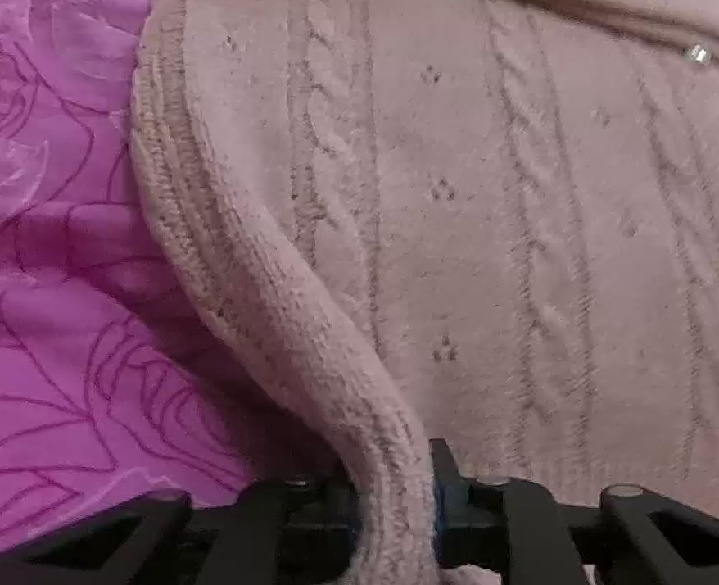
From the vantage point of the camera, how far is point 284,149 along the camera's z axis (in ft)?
0.569

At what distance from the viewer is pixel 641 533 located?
0.248 feet

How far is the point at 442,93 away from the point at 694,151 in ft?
0.363

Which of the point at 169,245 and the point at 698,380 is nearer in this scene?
the point at 169,245

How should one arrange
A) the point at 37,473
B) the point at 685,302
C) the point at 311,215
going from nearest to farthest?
the point at 37,473, the point at 311,215, the point at 685,302

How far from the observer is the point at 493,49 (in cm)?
21.8

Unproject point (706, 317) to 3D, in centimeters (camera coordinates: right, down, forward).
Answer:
(12.1, 0.8, 18.9)

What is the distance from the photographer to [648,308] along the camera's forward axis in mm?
185

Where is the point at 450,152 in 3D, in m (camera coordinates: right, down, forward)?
(0.029, -0.045, 0.190)

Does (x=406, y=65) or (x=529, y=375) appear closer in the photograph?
(x=529, y=375)

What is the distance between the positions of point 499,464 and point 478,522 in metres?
0.067

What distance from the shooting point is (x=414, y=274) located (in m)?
0.170

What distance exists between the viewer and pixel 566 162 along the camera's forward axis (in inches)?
7.90

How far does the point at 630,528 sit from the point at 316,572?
5.1 centimetres

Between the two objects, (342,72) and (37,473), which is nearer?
(37,473)

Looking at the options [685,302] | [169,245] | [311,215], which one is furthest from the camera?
[685,302]

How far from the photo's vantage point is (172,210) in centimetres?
14.3

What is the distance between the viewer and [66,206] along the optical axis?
0.150m

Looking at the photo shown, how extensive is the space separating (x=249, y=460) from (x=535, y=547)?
76 millimetres

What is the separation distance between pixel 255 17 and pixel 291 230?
89mm

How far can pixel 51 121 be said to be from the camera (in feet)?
0.527

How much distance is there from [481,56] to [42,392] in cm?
18.5

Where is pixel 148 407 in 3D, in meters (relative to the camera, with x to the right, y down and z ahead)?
(-0.048, 0.026, 0.132)
